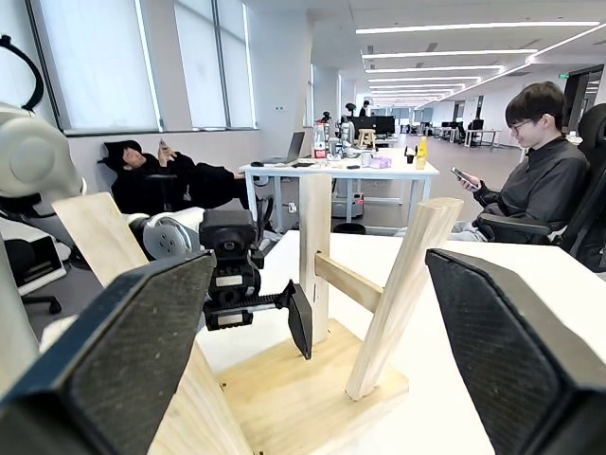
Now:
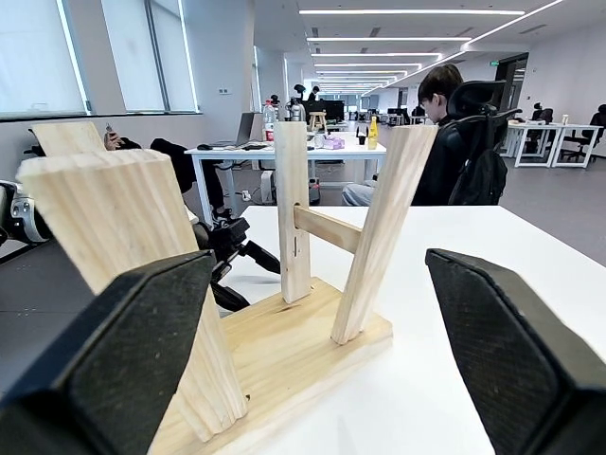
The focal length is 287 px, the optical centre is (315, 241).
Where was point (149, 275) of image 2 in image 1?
on the gripper
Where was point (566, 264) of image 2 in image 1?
out of view
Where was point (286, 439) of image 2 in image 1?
out of view
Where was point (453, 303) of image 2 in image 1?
on the gripper
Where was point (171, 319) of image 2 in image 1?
on the gripper
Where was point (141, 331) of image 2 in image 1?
on the gripper
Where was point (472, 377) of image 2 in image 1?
on the gripper
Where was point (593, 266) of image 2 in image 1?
out of view
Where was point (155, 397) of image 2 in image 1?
on the gripper
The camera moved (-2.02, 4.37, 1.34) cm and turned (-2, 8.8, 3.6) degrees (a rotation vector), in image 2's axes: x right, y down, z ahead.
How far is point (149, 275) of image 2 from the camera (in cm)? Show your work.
Match in image 1: it moves with the camera, so can't triangulate
Estimated depth ≈ 6.7 cm
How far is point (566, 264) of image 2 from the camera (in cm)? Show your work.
Match in image 1: out of view, so can't triangulate
Estimated depth ≈ 47.7 cm
